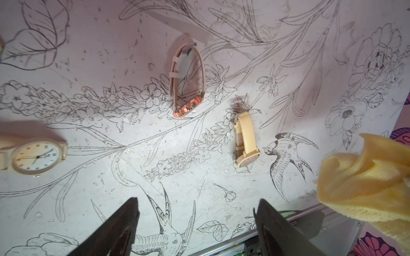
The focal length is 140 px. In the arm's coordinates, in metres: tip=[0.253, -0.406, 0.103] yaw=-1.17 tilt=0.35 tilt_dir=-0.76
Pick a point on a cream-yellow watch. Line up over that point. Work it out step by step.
Cream-yellow watch: pixel (246, 142)
Going straight down, the gripper lands at: (175, 145)
Gap right in the picture ≈ 0.083 m
Gap up in the picture ≈ 0.003 m
Picture right, in the arm's axes = (cos(yaw), sin(yaw)) = (cos(-1.17), sin(-1.17)) = (0.390, -0.921)
Picture up, in the arm's axes = (-sin(yaw), cos(yaw)) = (0.921, 0.390)
Move = gap right × picture right + gap up × picture up = 0.083 × (0.390, -0.921) + 0.003 × (0.921, 0.390) = (0.035, -0.075) m
Target = tip + move = (0.253, -0.406) + (0.035, -0.075) = (0.288, -0.481) m
Length of the move = √(0.035² + (-0.075)²) = 0.083 m
Lined up already (within 0.02 m)? 0.083 ≥ 0.02, so no
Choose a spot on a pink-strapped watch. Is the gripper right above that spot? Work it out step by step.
Pink-strapped watch: pixel (188, 79)
Going straight down, the gripper lands at: (175, 145)
Gap right in the picture ≈ 0.019 m
Gap up in the picture ≈ 0.071 m
Picture right, in the arm's axes = (cos(yaw), sin(yaw)) = (cos(-1.17), sin(-1.17)) = (0.390, -0.921)
Picture up, in the arm's axes = (-sin(yaw), cos(yaw)) = (0.921, 0.390)
Move = gap right × picture right + gap up × picture up = 0.019 × (0.390, -0.921) + 0.071 × (0.921, 0.390) = (0.073, 0.010) m
Target = tip + move = (0.253, -0.406) + (0.073, 0.010) = (0.326, -0.396) m
Length of the move = √(0.073² + 0.010²) = 0.074 m
Lined up (within 0.02 m)? 0.074 ≥ 0.02, so no
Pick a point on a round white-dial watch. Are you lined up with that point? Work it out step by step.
Round white-dial watch: pixel (35, 155)
Going straight down, the gripper lands at: (175, 145)
Gap right in the picture ≈ -0.121 m
Gap up in the picture ≈ 0.017 m, after correcting for the viewing angle (in raw pixels, the point is below the landing spot)
Picture right, in the arm's axes = (cos(yaw), sin(yaw)) = (cos(-1.17), sin(-1.17)) = (0.390, -0.921)
Picture up, in the arm's axes = (-sin(yaw), cos(yaw)) = (0.921, 0.390)
Move = gap right × picture right + gap up × picture up = -0.121 × (0.390, -0.921) + 0.017 × (0.921, 0.390) = (-0.032, 0.118) m
Target = tip + move = (0.253, -0.406) + (-0.032, 0.118) = (0.221, -0.288) m
Length of the move = √((-0.032)² + 0.118²) = 0.122 m
Lined up (within 0.02 m)? 0.122 ≥ 0.02, so no
